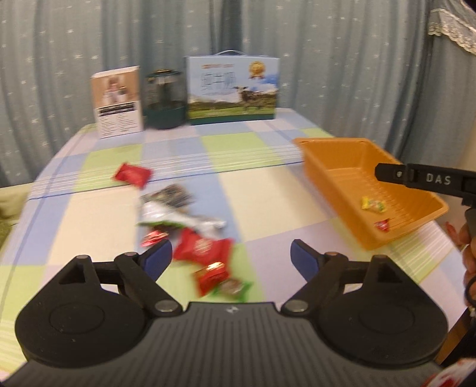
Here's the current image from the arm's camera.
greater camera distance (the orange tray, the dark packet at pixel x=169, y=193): the orange tray
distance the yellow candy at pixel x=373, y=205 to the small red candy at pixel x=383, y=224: 6.1 centimeters
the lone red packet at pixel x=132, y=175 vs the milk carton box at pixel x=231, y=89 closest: the lone red packet
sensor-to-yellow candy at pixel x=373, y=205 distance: 33.9 centimeters
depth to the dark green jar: 56.1 centimeters
